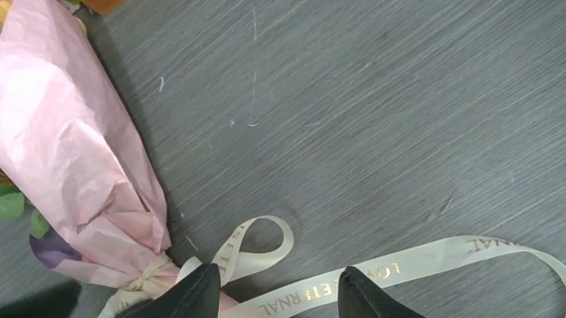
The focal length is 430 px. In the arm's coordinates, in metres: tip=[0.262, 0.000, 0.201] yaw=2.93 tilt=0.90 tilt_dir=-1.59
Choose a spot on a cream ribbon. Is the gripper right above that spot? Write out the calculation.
Cream ribbon: at (443, 255)
Where the gripper would land: (338, 248)
Error right in the picture ~ 0.077 m
Error up in the picture ~ -0.005 m
Picture right, in the arm's axes = (cos(yaw), sin(yaw)) = (cos(2.93), sin(2.93)) = (-0.978, 0.210)
Picture up, in the arm's axes = (-sin(yaw), cos(yaw)) = (-0.210, -0.978)
Move = error right * picture right + error up * picture up = 0.077 * (-0.978, 0.210) + (-0.005) * (-0.210, -0.978) = (-0.074, 0.021) m
Goal = tip + move = (0.262, 0.000) + (-0.074, 0.021) = (0.188, 0.021) m
Distance to move = sqrt((-0.074)**2 + 0.021**2) = 0.077 m
Lined up (within 0.02 m)? 0.077 >= 0.02, so no
